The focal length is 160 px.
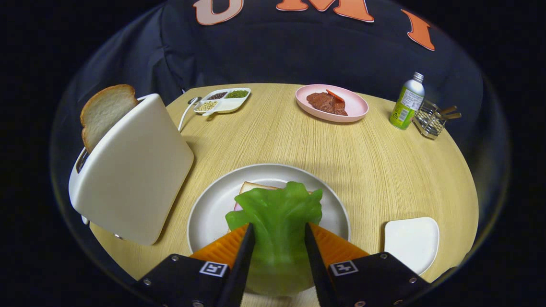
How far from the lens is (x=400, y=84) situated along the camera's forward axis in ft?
1.402

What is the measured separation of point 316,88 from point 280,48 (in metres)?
0.283

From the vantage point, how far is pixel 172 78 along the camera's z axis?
674mm

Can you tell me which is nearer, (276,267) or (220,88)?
(276,267)

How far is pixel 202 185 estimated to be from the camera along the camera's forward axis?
0.773 ft

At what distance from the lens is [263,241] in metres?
0.123

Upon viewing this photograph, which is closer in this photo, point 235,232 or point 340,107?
point 235,232

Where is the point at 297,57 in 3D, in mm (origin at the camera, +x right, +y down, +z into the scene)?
(92, -454, 524)

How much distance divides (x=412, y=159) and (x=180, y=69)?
1112 mm

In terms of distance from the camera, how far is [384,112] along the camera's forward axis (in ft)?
1.323

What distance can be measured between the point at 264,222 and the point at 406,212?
24.1 cm

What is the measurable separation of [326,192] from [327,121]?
0.235m

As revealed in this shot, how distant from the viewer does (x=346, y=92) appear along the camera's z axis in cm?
43.8

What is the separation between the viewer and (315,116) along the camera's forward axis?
14.79 inches

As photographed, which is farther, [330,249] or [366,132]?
[366,132]

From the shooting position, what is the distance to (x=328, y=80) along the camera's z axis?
56.2cm

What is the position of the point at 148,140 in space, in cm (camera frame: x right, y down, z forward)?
(-15.8, -2.2, 15.1)
